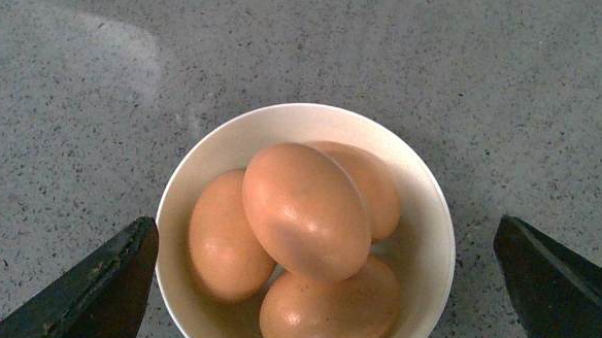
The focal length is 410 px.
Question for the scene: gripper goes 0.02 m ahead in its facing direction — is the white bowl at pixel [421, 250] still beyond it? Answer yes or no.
Yes.
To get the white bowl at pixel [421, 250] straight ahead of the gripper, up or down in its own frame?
Down.
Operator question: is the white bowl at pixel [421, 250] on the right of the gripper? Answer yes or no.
Yes.
